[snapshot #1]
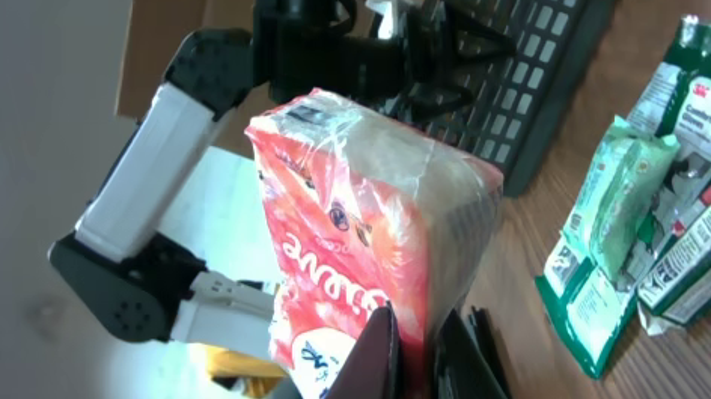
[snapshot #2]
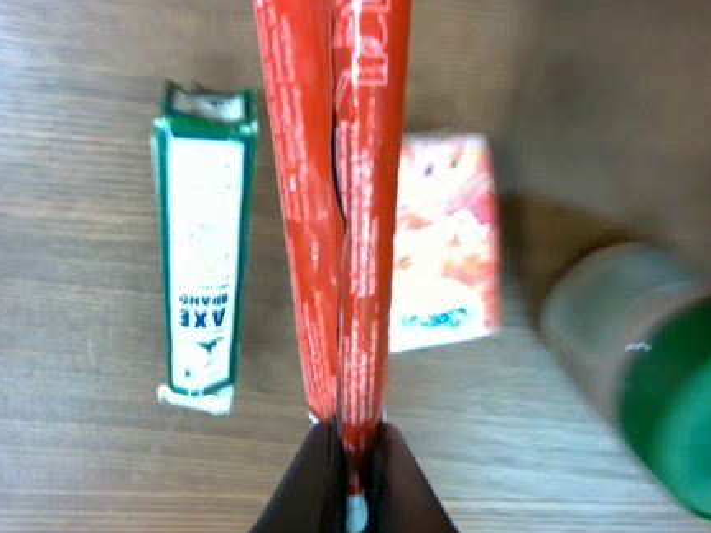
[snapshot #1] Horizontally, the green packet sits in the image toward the right.
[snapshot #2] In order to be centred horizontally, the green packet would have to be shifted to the right.
